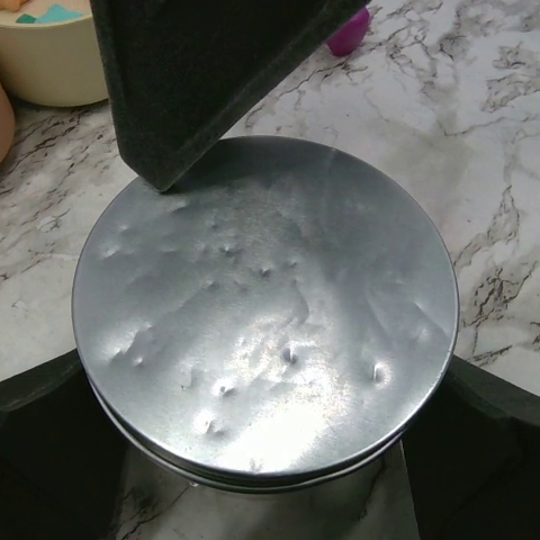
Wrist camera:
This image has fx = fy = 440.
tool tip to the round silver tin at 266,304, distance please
The fingertips are 6.1 cm from the round silver tin at 266,304.
